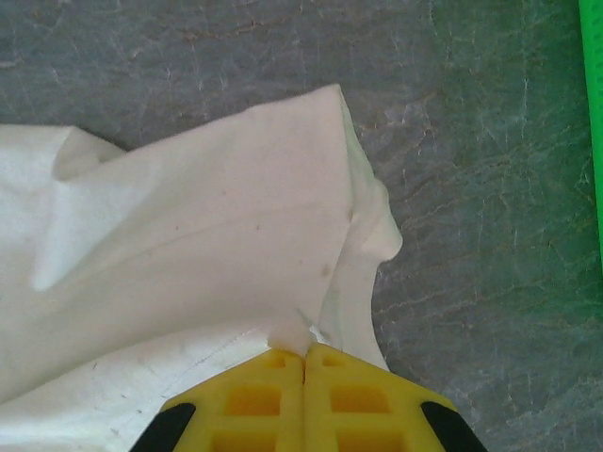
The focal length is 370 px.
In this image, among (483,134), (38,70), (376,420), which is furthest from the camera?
(483,134)

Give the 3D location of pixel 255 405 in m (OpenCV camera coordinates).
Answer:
(-0.010, 0.036, 0.073)

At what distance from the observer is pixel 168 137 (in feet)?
0.629

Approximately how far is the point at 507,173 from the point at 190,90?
0.189 meters

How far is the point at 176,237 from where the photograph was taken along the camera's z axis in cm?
19.4

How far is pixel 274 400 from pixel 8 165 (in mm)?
186

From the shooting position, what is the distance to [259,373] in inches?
2.94

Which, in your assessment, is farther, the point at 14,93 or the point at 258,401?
the point at 14,93

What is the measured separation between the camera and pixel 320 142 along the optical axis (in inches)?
7.67

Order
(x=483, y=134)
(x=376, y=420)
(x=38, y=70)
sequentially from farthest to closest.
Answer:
(x=483, y=134)
(x=38, y=70)
(x=376, y=420)

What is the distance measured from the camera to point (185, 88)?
0.189m

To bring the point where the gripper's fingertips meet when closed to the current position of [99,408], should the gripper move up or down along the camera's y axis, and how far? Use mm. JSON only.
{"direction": "down", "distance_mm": 57}

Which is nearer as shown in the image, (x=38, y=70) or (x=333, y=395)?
(x=333, y=395)

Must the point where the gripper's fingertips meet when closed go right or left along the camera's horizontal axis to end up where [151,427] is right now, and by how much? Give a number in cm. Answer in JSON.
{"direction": "left", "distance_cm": 2.5}

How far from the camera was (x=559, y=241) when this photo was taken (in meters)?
0.236

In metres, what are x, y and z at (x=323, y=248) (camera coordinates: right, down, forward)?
(0.010, 0.014, 0.203)

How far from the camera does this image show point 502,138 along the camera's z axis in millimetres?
217

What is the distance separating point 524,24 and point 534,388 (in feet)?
0.779

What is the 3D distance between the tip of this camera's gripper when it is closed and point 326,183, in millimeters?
119

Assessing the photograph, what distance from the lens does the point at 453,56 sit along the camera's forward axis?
0.670ft

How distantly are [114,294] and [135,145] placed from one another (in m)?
0.079

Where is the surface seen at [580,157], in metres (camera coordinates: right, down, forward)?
(0.171, -0.041, 0.227)

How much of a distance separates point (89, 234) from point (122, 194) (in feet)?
0.089

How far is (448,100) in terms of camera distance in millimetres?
209

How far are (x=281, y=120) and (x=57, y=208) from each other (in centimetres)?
12.0

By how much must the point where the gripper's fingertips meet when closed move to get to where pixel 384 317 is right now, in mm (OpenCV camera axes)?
(49, 24, 136)
